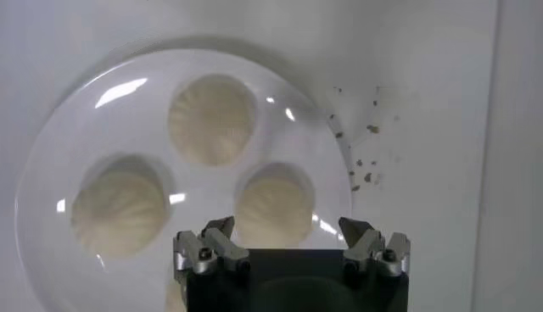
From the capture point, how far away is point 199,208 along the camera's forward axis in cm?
27.5

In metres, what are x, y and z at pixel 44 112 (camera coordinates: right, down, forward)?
(-0.213, -0.042, 0.255)

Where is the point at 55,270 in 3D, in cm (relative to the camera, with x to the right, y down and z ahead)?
(-20.6, 10.6, 25.9)

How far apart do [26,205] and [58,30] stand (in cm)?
16.0

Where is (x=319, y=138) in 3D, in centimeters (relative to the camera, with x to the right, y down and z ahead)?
(4.5, -1.9, 27.8)

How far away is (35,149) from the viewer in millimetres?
240

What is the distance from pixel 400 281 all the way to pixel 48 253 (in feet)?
0.981

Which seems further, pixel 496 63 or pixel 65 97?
pixel 496 63

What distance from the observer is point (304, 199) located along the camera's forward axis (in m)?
0.286

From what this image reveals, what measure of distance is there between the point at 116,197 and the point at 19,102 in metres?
0.124

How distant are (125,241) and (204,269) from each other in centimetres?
14.8

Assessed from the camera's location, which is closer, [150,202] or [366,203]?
[150,202]

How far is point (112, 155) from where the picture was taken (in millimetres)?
259

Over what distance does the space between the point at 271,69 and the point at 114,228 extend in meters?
0.206

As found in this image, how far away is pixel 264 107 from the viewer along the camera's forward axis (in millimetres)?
272

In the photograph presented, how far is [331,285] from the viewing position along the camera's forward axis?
13.4 cm

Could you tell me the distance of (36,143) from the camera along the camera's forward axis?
0.787 ft

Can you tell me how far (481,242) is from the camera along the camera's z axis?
1.047 feet

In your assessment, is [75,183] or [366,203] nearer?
[75,183]

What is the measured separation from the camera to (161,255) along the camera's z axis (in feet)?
0.898

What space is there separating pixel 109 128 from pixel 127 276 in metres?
0.145
